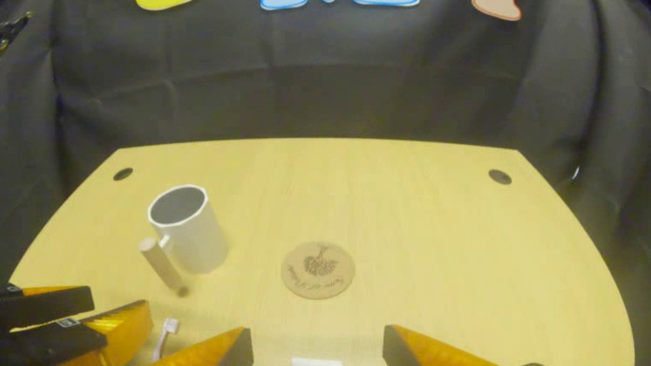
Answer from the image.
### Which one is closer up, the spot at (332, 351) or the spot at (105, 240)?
spot at (332, 351)

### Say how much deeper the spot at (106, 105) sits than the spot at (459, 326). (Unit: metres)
0.389

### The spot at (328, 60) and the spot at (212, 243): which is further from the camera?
spot at (328, 60)

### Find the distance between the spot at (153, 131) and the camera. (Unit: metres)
0.699

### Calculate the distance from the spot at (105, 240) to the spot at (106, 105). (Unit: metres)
0.584

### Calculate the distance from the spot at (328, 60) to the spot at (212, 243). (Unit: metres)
0.504

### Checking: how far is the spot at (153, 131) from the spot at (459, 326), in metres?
0.893

